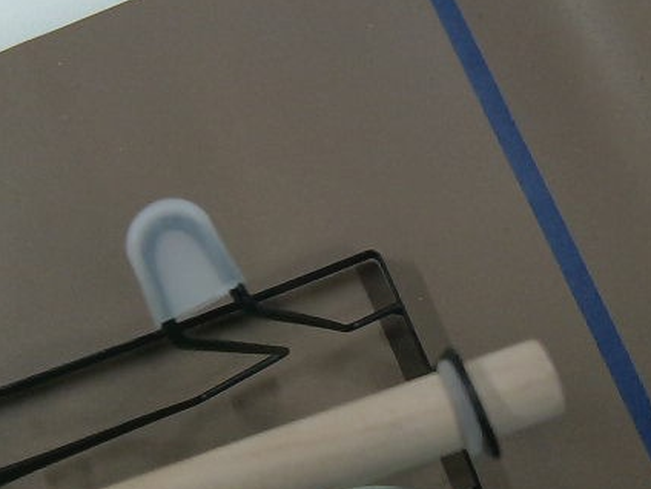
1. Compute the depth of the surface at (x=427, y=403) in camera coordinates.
The surface at (x=427, y=403) has a depth from the camera of 12 cm.
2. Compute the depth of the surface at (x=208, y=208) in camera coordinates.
The surface at (x=208, y=208) has a depth from the camera of 32 cm.
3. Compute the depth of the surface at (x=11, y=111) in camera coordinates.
The surface at (x=11, y=111) has a depth from the camera of 34 cm.
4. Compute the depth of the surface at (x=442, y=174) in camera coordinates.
The surface at (x=442, y=174) has a depth from the camera of 32 cm.
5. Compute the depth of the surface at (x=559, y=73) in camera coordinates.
The surface at (x=559, y=73) has a depth from the camera of 32 cm.
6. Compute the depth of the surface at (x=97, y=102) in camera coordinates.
The surface at (x=97, y=102) has a depth from the camera of 34 cm.
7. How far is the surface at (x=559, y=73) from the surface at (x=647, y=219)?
The distance from the surface at (x=559, y=73) to the surface at (x=647, y=219) is 8 cm.
